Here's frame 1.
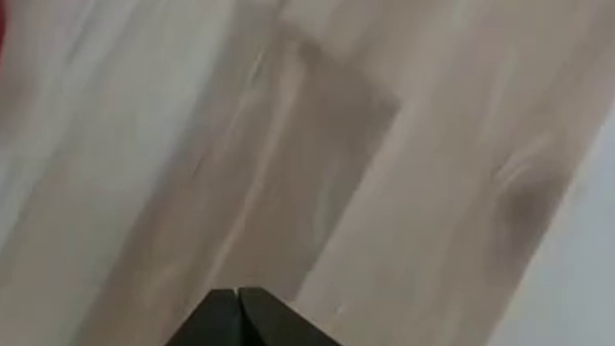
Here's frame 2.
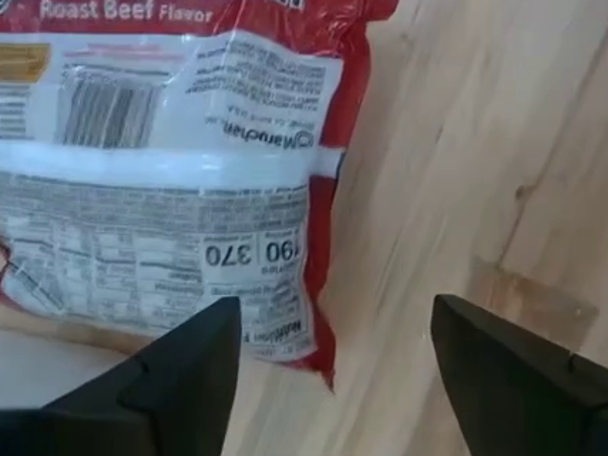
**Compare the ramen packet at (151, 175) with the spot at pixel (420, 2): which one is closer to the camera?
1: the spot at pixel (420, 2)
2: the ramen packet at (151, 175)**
2: the ramen packet at (151, 175)

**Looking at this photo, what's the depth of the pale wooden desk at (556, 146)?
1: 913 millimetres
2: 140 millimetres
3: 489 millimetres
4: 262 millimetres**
2: 140 millimetres

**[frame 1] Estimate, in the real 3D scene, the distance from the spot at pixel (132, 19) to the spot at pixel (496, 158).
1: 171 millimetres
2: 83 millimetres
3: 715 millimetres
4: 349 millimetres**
2: 83 millimetres

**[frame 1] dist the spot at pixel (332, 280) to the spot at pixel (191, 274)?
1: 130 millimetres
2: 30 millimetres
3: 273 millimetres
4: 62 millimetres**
2: 30 millimetres

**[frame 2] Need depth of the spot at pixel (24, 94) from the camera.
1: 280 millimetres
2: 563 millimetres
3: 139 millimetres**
3: 139 millimetres

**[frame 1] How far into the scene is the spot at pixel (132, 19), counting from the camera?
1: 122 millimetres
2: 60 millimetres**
1: 122 millimetres

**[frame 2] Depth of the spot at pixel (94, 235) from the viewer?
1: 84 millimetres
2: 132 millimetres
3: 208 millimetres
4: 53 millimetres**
2: 132 millimetres

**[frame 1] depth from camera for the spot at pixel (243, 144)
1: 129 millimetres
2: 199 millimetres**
1: 129 millimetres

